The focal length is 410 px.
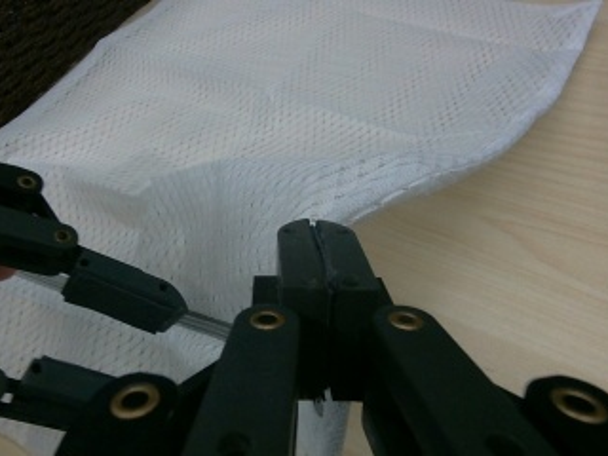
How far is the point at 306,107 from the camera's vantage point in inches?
12.43

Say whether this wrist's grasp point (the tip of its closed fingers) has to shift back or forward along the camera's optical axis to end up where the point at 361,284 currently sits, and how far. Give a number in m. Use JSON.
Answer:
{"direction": "back", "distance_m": 0.034}

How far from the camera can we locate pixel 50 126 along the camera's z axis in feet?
1.082

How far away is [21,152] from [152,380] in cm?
33.9

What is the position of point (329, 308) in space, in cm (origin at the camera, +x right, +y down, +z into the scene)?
(0.5, 1.5, 8.0)

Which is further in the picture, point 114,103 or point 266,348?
point 114,103

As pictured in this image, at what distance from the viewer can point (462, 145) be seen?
0.281m

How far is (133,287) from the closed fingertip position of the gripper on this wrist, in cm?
7.2

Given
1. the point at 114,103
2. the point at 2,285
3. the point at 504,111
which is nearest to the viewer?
the point at 2,285

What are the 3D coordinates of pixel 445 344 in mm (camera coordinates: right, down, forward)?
(22, 18, 67)

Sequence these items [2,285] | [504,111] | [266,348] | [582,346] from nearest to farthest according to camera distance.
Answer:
[266,348]
[582,346]
[2,285]
[504,111]

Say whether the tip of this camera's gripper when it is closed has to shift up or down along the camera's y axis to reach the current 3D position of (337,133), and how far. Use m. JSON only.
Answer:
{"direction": "up", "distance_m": 0.074}

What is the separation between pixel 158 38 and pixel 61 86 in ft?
0.324

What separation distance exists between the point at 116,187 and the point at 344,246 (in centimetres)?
24.2

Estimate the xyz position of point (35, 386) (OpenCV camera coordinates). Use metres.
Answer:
(-0.077, 0.045, 0.112)

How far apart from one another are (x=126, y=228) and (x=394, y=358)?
243mm

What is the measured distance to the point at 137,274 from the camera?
0.149m

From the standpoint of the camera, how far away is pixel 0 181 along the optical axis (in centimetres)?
13.1

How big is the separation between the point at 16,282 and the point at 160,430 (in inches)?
10.31

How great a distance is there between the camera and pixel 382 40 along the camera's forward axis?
0.351 m

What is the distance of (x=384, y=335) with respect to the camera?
0.069 meters

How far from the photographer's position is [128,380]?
2.33 inches

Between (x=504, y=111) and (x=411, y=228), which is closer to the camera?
(x=411, y=228)

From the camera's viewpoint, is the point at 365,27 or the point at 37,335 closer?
the point at 37,335

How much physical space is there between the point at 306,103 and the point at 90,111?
0.183 meters

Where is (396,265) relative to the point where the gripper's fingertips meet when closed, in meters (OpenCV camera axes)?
(0.051, 0.015, 0.129)

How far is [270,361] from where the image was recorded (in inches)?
2.42
